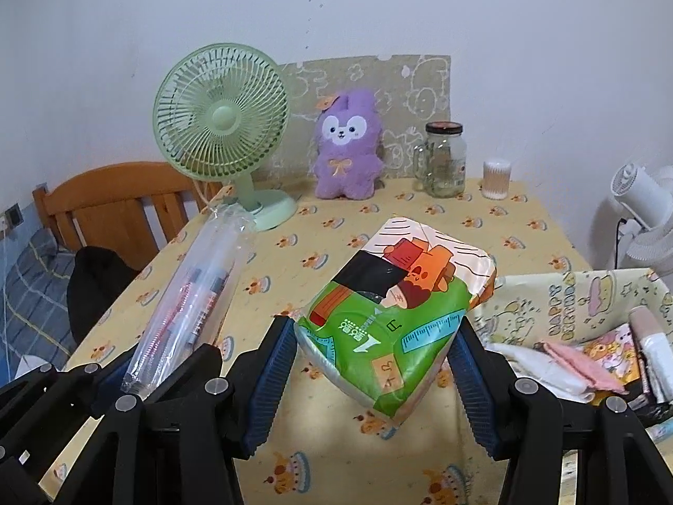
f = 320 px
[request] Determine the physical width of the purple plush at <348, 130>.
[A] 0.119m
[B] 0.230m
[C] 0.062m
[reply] [A] 0.119m
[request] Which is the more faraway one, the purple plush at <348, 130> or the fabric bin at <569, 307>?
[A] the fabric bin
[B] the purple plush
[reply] [B] the purple plush
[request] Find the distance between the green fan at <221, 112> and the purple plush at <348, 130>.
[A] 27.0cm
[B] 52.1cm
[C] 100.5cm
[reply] [A] 27.0cm
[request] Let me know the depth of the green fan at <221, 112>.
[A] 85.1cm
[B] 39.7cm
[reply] [B] 39.7cm
